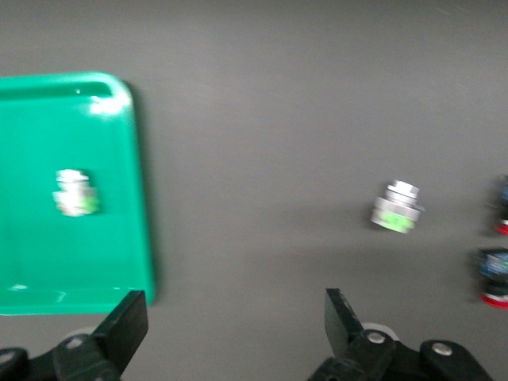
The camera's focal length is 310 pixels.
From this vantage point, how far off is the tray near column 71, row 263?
46.2 centimeters
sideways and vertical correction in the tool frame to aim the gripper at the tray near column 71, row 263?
left 27.0 centimeters, down 7.0 centimeters
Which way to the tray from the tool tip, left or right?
left
